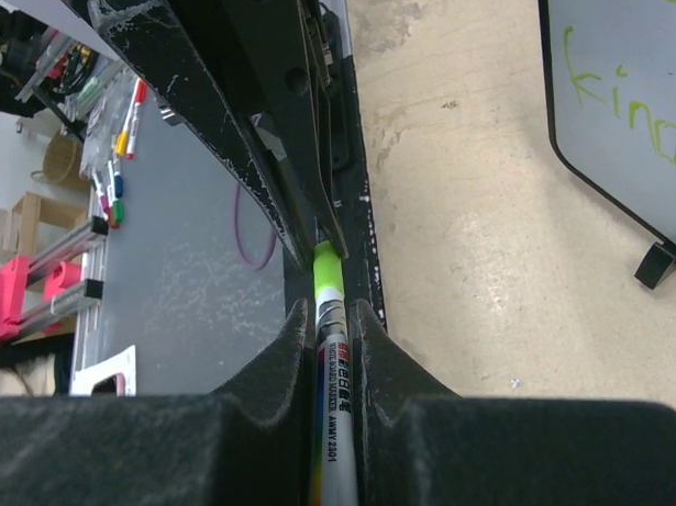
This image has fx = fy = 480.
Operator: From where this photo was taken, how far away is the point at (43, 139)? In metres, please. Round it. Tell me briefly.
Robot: The point at (43, 139) appears at a camera distance of 2.69 metres.
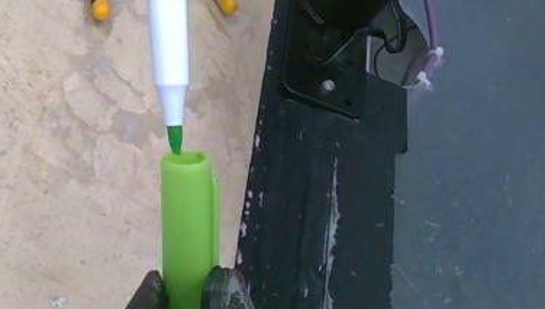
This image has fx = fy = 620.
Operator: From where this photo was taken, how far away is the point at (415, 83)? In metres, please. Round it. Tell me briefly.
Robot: The point at (415, 83) appears at a camera distance of 0.53 metres.
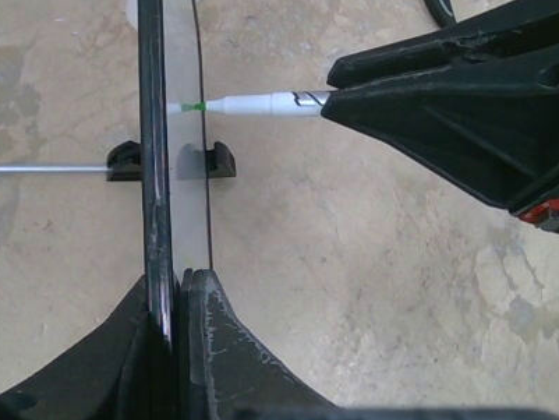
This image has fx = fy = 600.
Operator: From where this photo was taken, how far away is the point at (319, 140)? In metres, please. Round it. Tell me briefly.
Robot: The point at (319, 140) appears at a camera distance of 0.39 metres.
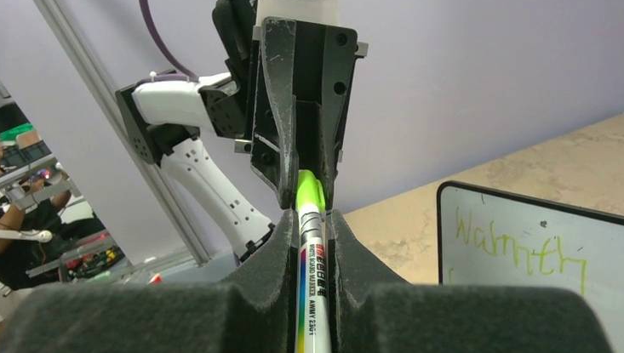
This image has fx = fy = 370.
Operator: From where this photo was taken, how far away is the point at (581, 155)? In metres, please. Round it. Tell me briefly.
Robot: The point at (581, 155) appears at a camera distance of 0.69 metres.
